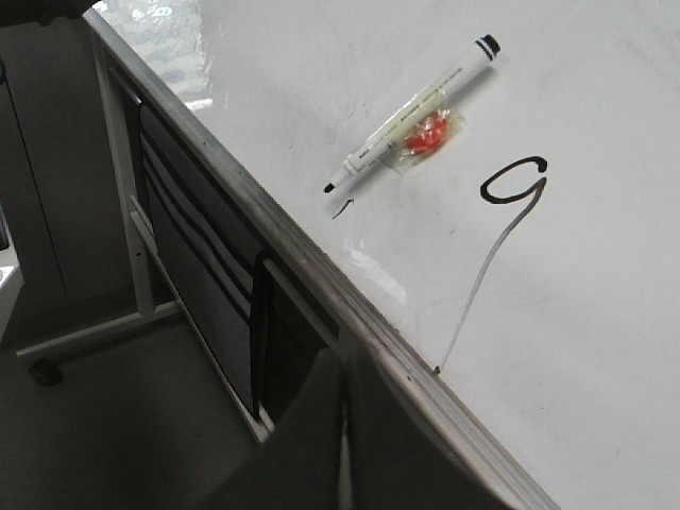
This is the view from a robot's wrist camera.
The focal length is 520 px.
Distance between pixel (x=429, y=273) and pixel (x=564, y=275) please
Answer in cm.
7.3 cm
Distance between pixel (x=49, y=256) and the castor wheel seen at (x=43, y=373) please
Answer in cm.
27.2 cm
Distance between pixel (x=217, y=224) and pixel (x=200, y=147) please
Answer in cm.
13.8 cm
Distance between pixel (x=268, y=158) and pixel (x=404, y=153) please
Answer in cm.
12.8 cm
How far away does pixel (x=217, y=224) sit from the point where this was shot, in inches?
23.0 in
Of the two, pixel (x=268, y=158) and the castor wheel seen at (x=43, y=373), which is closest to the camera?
pixel (x=268, y=158)
